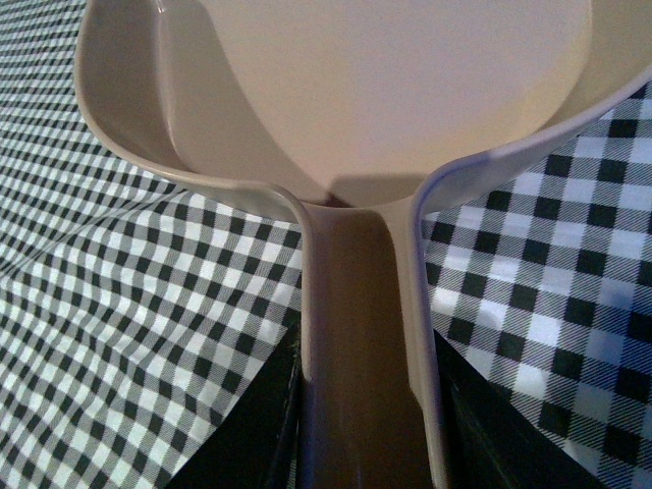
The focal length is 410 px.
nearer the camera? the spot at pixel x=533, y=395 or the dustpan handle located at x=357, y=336 The dustpan handle located at x=357, y=336, by the look of it.
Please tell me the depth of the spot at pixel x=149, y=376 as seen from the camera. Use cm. 22.9 cm, roughly.
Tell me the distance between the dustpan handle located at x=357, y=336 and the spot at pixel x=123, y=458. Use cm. 19.9 cm
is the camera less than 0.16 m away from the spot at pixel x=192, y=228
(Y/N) N.
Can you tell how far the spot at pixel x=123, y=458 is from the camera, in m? Depth: 0.223 m.
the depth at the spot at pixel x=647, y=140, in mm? 166 mm from the camera.
